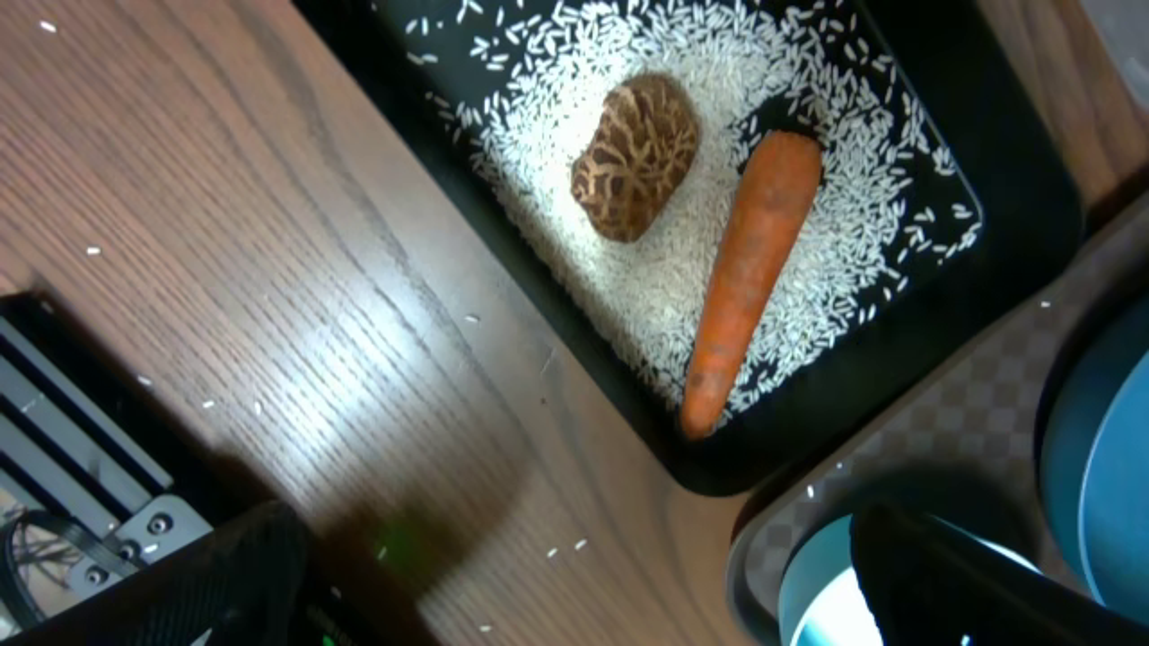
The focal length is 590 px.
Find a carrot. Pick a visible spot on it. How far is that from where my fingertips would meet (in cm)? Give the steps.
Where the fingertips would meet: at (573, 530), depth ~ 9.5 cm
Carrot: at (783, 169), depth ~ 21.7 cm
Forward = object depth - fingertip depth = 21.7 - 9.5 = 12.2 cm
Right of the fingertips ~ 7.7 cm
Down from the fingertips ~ -9.1 cm
Total distance = sqrt(forward**2 + right**2 + down**2) = sqrt(12.2**2 + 7.7**2 + (-9.1)**2) = 17.1 cm
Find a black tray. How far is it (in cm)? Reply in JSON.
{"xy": [936, 34], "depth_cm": 21.4}
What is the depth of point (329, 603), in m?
0.275
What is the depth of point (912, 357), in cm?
24.2
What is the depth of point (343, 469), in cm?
27.3
